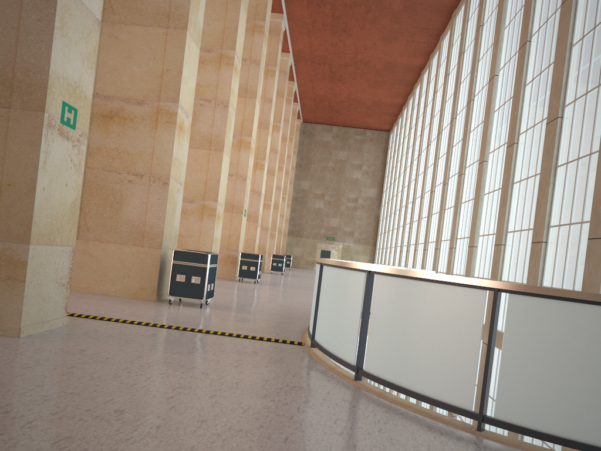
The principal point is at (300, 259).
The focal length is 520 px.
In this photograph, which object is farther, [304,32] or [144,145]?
[304,32]

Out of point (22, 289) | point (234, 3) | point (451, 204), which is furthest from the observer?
point (451, 204)

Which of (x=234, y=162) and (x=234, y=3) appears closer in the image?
(x=234, y=3)

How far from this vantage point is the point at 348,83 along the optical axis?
4607 cm

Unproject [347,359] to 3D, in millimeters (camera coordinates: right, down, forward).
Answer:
(734, 1565, 8171)

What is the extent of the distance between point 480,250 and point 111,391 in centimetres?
1760

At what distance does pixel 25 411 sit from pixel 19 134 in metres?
4.92

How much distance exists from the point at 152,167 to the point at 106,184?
141 centimetres

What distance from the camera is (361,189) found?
202 feet

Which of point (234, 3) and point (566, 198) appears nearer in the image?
point (566, 198)

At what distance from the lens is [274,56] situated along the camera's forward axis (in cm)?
3428

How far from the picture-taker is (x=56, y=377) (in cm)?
619

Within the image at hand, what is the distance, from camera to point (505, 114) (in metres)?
19.7

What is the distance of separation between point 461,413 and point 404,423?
0.72 meters

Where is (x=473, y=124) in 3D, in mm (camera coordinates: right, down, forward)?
(8024, -6259, 24028)

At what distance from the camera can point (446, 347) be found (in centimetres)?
642

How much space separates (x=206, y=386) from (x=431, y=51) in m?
36.5

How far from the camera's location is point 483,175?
21143mm

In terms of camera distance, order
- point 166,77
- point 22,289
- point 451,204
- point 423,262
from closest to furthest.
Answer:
point 22,289, point 166,77, point 451,204, point 423,262

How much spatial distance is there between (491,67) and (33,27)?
18801 mm

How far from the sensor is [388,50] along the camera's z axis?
38.1 metres

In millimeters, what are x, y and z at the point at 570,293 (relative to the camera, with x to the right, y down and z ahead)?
(2848, 362, 5485)

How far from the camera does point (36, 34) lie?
8043 millimetres
